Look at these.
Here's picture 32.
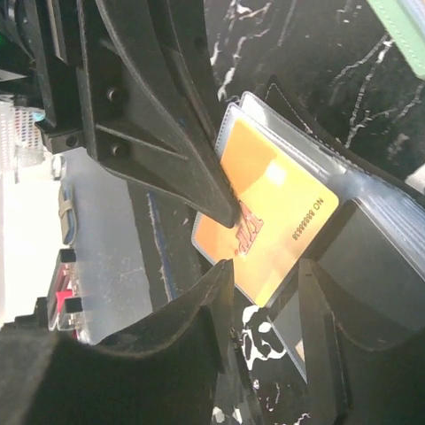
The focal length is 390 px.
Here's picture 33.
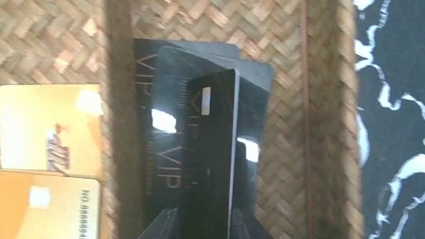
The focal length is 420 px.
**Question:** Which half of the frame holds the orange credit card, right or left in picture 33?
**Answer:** left

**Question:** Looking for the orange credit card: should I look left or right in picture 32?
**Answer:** right

